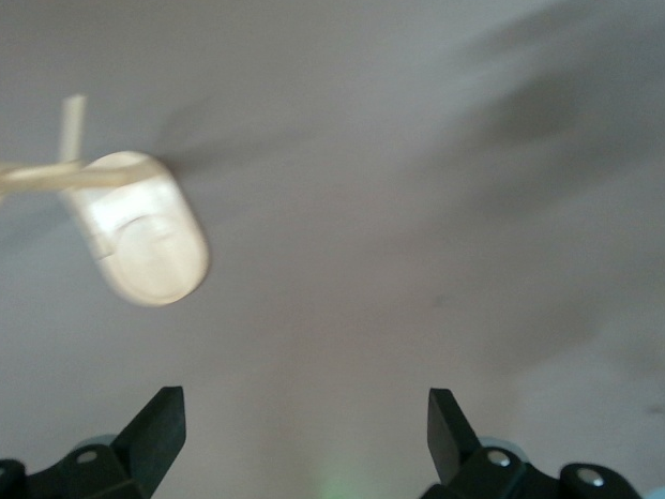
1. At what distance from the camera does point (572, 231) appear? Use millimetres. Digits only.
648
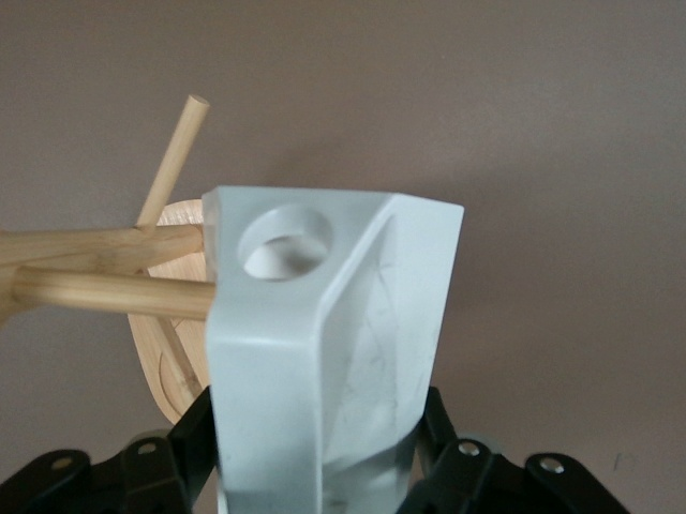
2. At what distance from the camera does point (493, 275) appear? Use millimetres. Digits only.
404
